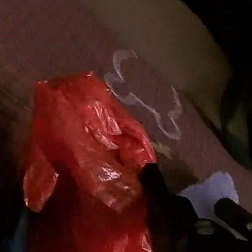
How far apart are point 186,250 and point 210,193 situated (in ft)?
0.586

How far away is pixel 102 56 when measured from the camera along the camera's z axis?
0.328m

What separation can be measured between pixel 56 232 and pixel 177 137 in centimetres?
25.3

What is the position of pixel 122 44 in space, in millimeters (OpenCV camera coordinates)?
(-3, -106, 376)

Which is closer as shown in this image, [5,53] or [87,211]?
[87,211]

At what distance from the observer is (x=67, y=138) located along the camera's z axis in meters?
0.103

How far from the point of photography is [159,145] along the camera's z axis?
1.014ft

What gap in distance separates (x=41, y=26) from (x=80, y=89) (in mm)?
194

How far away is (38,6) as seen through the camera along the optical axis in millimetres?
289

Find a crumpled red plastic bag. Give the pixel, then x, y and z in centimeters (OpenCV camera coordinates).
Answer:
(90, 181), at (-1.2, 1.9, 9.9)

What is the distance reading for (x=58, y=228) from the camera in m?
0.104

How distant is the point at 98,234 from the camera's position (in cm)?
10.0

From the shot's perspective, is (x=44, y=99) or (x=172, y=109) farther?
(x=172, y=109)

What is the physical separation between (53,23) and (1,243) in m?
0.265

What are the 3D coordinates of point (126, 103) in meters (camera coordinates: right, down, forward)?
(0.000, -0.023, 0.308)

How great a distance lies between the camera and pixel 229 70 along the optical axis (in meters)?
0.378

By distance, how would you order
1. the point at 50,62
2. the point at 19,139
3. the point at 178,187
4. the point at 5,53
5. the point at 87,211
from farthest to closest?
the point at 178,187 → the point at 50,62 → the point at 5,53 → the point at 19,139 → the point at 87,211

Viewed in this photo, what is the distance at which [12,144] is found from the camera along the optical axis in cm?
19.1
